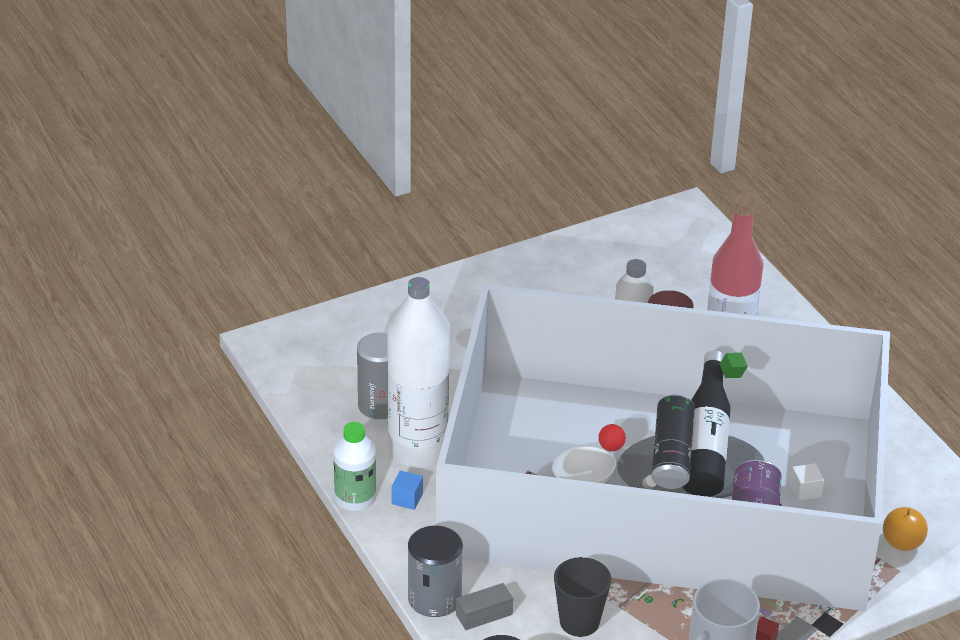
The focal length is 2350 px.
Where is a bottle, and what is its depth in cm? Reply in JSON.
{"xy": [418, 378], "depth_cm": 331.0}
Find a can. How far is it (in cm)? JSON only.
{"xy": [434, 570], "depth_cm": 313.4}
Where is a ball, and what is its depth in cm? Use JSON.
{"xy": [612, 437], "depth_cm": 338.7}
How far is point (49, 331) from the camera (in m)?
4.70
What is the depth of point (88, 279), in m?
4.82
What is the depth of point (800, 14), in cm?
564.6
